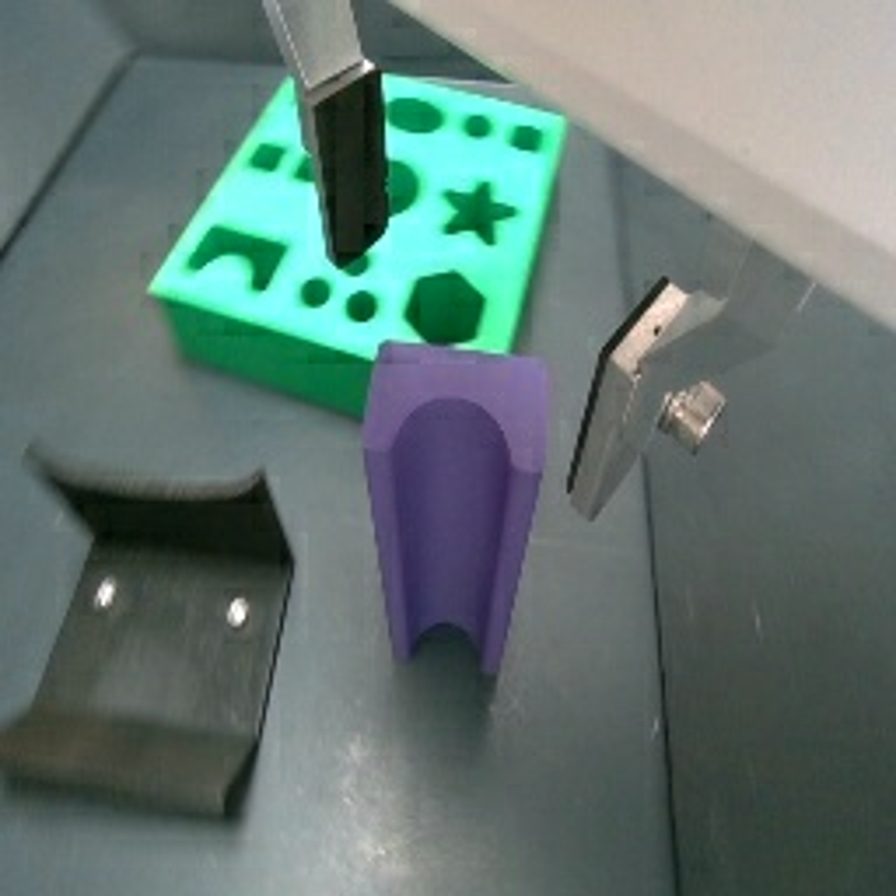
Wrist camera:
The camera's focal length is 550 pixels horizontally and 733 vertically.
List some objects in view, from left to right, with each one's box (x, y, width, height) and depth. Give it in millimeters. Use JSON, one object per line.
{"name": "black metal bracket", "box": [0, 452, 294, 364], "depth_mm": 282}
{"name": "green shape sorter block", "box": [150, 77, 417, 339], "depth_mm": 347}
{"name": "purple arch block", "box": [364, 343, 186, 333], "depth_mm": 195}

